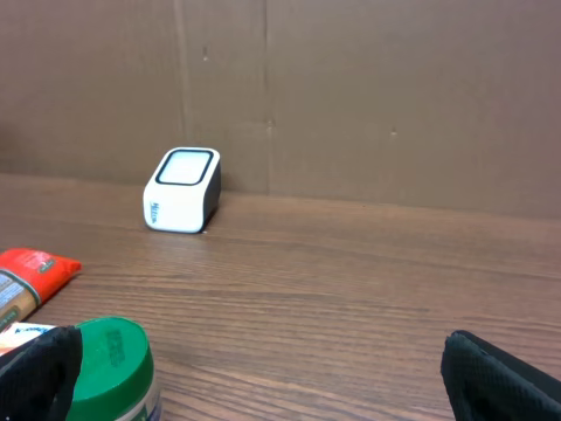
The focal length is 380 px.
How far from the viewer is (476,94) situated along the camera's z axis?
52.3cm

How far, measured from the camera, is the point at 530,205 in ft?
1.864

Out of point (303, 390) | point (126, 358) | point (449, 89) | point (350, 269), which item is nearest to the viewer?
point (126, 358)

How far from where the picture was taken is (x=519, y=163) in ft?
1.797

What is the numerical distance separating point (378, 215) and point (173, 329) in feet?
1.145

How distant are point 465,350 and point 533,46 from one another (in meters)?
0.542

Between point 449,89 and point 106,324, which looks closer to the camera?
point 106,324

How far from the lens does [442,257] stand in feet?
1.555

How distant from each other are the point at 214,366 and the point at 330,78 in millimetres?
423

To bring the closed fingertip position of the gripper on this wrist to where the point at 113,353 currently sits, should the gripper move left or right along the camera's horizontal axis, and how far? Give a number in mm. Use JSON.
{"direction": "left", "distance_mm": 96}

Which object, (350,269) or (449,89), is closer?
(350,269)

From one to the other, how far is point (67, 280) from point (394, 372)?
353 mm

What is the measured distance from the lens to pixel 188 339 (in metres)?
0.347

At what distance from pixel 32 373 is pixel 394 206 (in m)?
0.584

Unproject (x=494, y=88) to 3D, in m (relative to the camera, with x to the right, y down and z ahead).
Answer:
(0.286, -0.163, 0.515)

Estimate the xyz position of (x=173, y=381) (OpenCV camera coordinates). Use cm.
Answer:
(-8.7, 13.9, 30.4)

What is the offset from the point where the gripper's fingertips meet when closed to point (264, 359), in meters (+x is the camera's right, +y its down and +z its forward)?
(-0.009, 0.094, 0.232)

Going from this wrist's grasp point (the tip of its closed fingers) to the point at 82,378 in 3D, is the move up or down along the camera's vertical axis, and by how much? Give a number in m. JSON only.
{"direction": "down", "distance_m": 0.061}

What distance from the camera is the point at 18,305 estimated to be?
354mm

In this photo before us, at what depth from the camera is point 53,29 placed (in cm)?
62.3

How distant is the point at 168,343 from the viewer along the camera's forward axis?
342mm

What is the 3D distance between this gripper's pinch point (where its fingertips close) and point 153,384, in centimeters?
17.8

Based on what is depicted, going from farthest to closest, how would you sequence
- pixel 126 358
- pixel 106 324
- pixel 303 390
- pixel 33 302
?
pixel 33 302 → pixel 303 390 → pixel 106 324 → pixel 126 358

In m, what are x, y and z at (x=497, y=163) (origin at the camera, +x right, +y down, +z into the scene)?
(0.310, -0.068, 0.554)

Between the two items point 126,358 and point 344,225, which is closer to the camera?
point 126,358

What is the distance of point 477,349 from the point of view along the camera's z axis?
0.083 m
